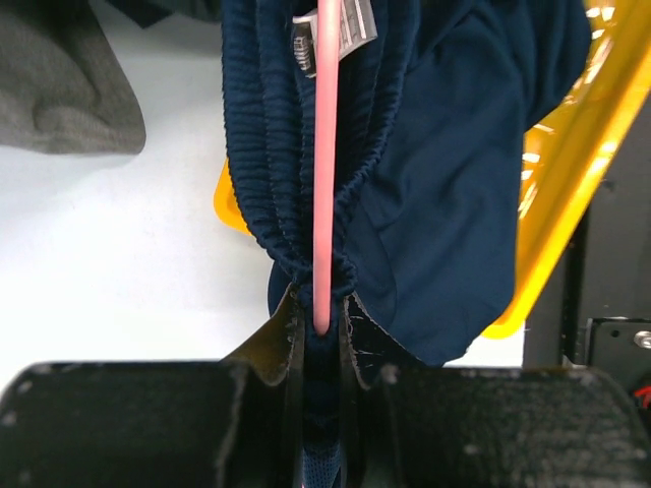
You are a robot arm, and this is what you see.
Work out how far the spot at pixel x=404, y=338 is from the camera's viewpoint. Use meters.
Looks like 0.255 meters.
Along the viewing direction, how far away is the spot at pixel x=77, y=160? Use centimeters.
39.1 centimeters.
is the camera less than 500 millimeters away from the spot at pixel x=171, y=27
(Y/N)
Y
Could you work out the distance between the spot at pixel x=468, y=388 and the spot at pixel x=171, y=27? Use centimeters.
Roughly 41.3 centimeters in a straight line.
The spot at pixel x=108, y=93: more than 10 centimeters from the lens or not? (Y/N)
Y
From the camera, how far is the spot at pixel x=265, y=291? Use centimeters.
Looks like 38.0 centimeters.
